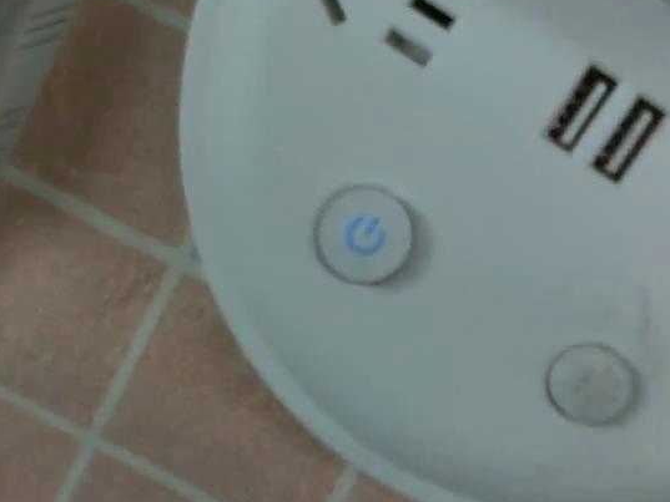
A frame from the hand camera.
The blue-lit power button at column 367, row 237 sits 18 centimeters from the camera.
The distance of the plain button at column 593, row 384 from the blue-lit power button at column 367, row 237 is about 4 centimeters.
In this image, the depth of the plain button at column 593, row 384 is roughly 18 centimeters.
